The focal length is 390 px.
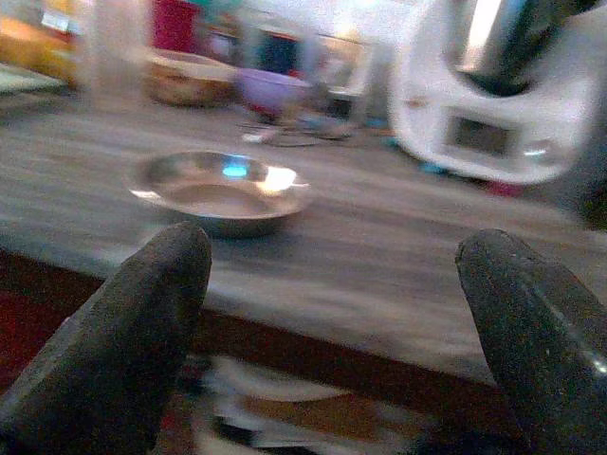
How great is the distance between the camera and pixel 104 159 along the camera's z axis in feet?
1.14

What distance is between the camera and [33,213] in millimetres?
250

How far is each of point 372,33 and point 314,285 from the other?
2.131 feet

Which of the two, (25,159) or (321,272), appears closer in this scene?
(321,272)

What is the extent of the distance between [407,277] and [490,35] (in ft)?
1.49

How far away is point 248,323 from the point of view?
0.720 ft

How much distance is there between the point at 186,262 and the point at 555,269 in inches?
2.95

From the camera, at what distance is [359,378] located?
0.22 m

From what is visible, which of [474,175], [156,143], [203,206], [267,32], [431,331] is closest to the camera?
[431,331]

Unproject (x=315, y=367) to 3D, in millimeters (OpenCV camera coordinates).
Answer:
(6, 86, 226)

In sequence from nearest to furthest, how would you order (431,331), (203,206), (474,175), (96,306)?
1. (96,306)
2. (431,331)
3. (203,206)
4. (474,175)

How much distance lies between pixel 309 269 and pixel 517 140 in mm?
431

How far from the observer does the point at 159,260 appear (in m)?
0.07

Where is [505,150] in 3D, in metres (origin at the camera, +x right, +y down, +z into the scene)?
(0.282, -0.101, 0.534)

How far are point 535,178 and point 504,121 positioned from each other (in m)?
0.09

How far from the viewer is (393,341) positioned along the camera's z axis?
0.22 metres

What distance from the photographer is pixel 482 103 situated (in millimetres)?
550

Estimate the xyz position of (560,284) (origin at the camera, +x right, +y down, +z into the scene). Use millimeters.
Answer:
(47, 12, 70)

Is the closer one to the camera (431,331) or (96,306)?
(96,306)

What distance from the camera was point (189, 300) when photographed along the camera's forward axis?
0.269 ft

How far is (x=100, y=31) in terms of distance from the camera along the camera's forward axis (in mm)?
472

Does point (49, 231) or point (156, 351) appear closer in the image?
point (156, 351)
